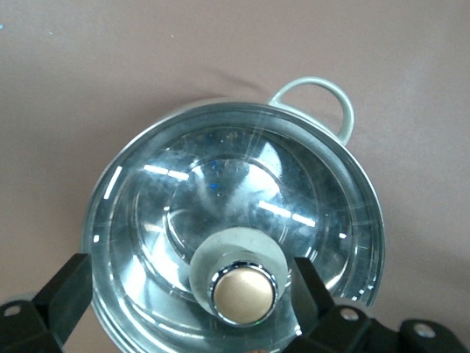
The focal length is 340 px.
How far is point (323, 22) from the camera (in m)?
0.38
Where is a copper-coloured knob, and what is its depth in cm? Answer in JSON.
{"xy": [244, 294], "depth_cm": 20.9}
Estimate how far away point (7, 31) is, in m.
0.37
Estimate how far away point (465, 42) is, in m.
0.39
